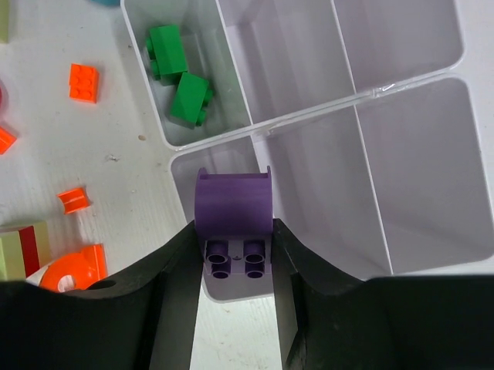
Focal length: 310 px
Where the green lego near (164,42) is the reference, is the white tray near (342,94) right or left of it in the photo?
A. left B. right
B
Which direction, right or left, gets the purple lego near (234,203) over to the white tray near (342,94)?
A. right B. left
A
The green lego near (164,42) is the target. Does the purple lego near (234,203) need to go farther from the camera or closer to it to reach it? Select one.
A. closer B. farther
B
